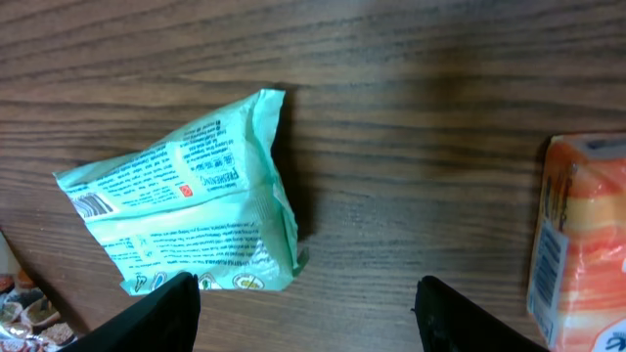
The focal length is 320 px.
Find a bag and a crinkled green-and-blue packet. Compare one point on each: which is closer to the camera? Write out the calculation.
Bag: pixel (33, 328), depth: about 20.7 cm
Crinkled green-and-blue packet: pixel (181, 204), depth: about 12.8 cm
Compare the depths: 12.8 < 20.7
Answer: crinkled green-and-blue packet
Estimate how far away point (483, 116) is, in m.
0.108
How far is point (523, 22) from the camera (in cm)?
9.5
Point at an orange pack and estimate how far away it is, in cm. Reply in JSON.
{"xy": [577, 288], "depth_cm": 9.8}
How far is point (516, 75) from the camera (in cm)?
10.1
